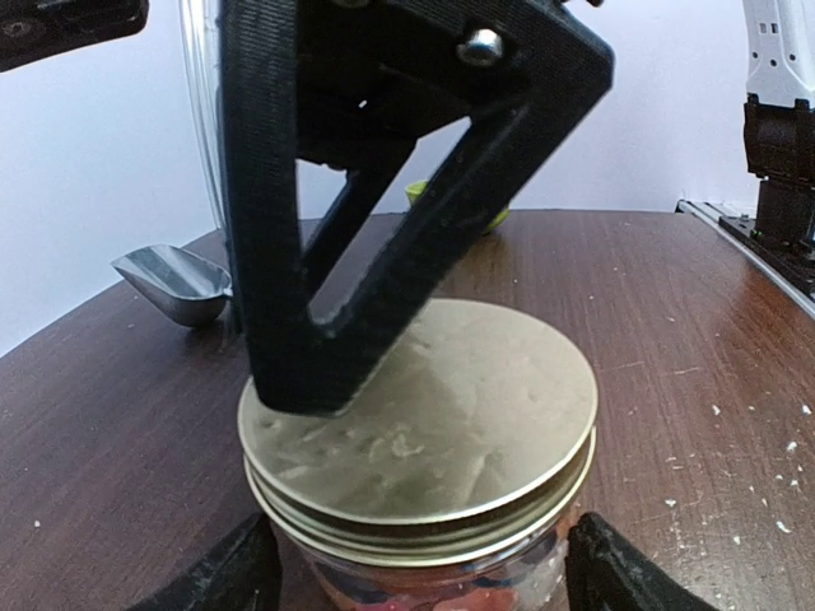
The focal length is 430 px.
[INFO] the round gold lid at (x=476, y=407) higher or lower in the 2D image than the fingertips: Higher.
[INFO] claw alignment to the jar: Right by 0 millimeters, then up by 37 millimeters.
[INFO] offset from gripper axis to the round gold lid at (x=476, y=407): Right by 10 millimeters, then up by 39 millimeters.
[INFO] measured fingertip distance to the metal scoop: 293 millimeters.
